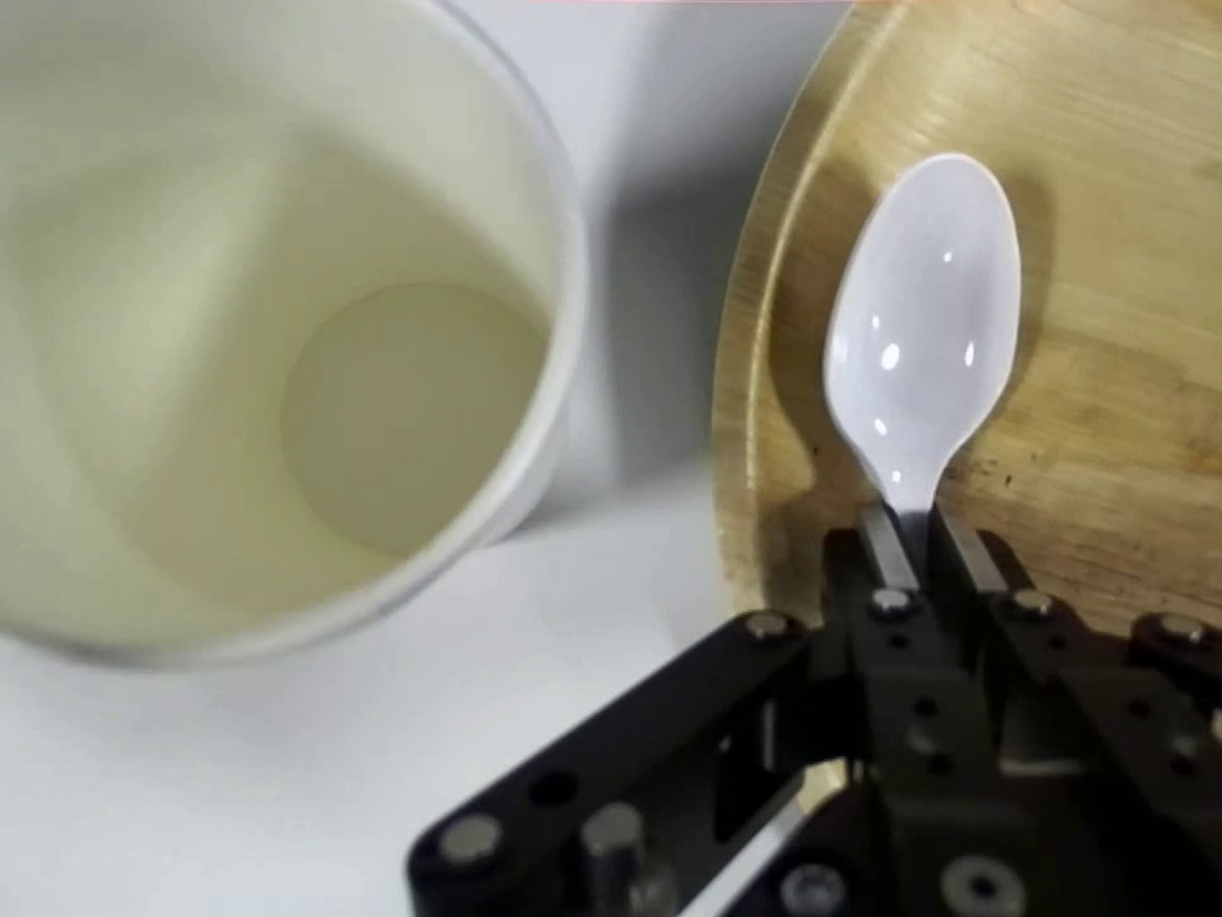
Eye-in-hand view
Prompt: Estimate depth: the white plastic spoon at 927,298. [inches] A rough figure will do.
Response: 6 inches

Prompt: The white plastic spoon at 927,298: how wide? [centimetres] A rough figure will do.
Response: 4 centimetres

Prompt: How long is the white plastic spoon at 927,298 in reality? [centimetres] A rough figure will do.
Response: 6 centimetres

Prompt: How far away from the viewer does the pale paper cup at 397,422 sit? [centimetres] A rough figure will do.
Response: 17 centimetres

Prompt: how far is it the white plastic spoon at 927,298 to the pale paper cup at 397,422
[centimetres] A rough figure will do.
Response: 10 centimetres

